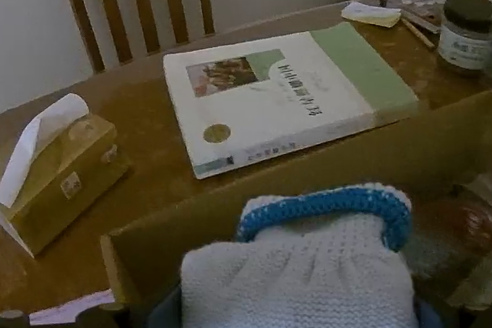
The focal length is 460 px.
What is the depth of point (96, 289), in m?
0.332
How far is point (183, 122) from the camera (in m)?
0.430
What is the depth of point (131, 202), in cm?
39.5
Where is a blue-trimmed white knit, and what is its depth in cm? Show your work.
Position in the image: (301, 291)
Opposite edges: (182, 298), (410, 282)
Size in pixels = sqrt((410 - 182)**2 + (298 - 282)**2) = 229 px
Actual size ~ 6.3 cm
Distance = focal length * actual size / size in pixels = 460 * 6.3 / 229 = 12.7 cm
